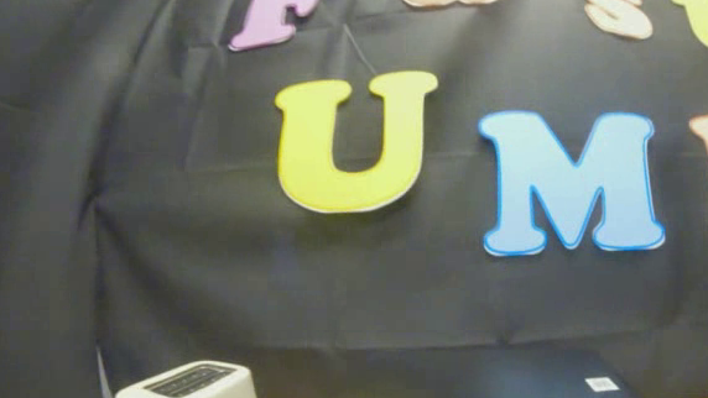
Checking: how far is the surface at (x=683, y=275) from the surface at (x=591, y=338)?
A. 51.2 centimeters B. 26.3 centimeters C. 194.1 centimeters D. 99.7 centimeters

B

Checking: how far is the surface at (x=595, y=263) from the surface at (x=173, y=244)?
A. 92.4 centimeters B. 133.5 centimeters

A

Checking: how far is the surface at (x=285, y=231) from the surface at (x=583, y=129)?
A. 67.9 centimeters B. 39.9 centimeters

A

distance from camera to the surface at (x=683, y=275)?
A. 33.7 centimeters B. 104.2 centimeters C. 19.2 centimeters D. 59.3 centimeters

D

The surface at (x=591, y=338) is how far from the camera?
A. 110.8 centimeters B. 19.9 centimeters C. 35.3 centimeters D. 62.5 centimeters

D

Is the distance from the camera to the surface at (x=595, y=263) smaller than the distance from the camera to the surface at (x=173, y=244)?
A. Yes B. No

A

